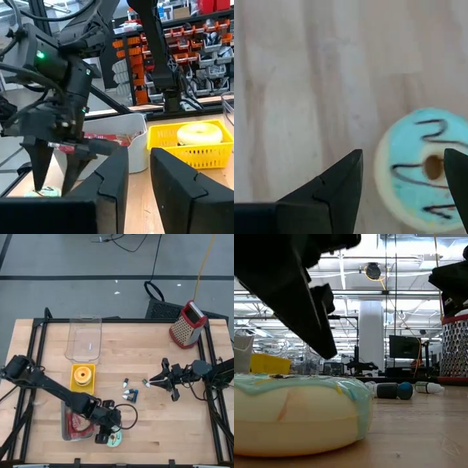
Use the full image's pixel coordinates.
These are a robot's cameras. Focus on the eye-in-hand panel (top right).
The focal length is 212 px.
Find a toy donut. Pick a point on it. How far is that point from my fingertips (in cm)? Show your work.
Where the fingertips would meet: at (403, 156), depth ≈ 11.0 cm
Toy donut: at (433, 170), depth ≈ 13.5 cm
Forward = object depth - fingertip depth = 13.5 - 11.0 = 2.5 cm
Right of the fingertips ≈ 2.2 cm
Down from the fingertips ≈ 1.4 cm
Straight-line distance = sqrt(forward^2 + right^2 + down^2) = sqrt(2.5^2 + 2.2^2 + 1.4^2) = 3.6 cm
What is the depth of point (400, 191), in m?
0.12
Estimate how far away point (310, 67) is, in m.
0.16
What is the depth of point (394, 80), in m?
0.17
